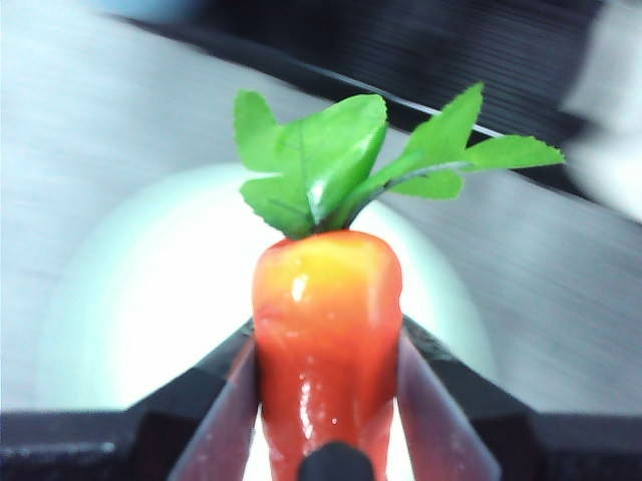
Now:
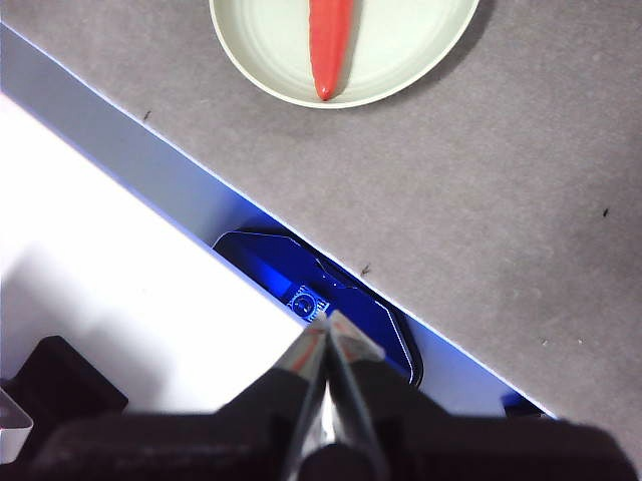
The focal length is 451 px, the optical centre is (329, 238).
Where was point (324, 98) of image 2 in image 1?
out of view
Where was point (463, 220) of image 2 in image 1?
out of view
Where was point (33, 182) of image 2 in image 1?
out of view
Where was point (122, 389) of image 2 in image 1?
out of view
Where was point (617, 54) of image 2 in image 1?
out of view
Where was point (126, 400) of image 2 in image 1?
out of view
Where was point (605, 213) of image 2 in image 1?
out of view
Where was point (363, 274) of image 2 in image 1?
out of view
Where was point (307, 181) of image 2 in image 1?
out of view
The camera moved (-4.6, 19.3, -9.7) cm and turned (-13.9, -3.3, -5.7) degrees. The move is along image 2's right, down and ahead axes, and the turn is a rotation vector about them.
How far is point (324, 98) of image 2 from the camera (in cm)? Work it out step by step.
In image 1: out of view, so can't triangulate
Depth: about 33.0 cm
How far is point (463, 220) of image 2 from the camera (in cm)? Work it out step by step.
In image 1: out of view, so can't triangulate
Depth: about 31.6 cm
